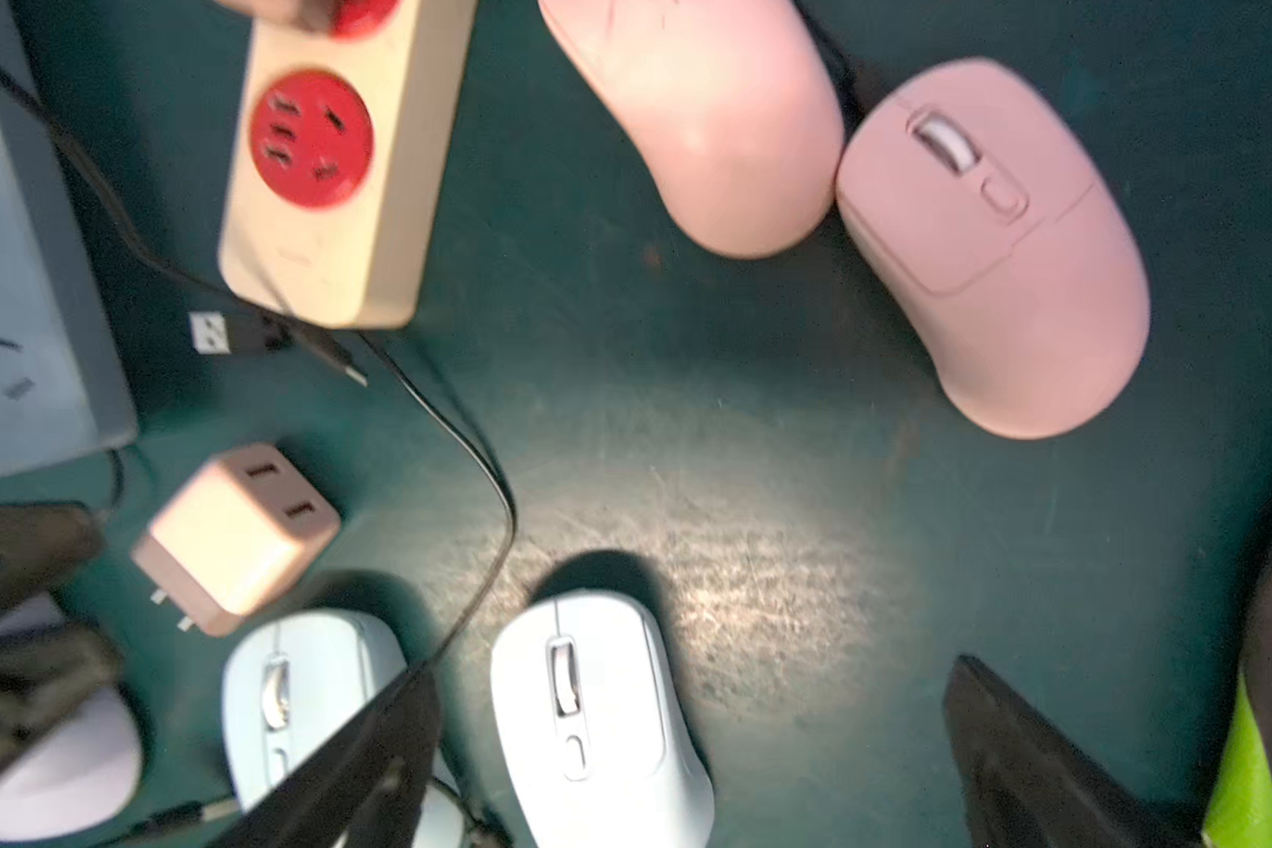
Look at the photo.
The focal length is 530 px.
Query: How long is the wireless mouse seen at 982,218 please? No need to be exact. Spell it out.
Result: One hundred three millimetres
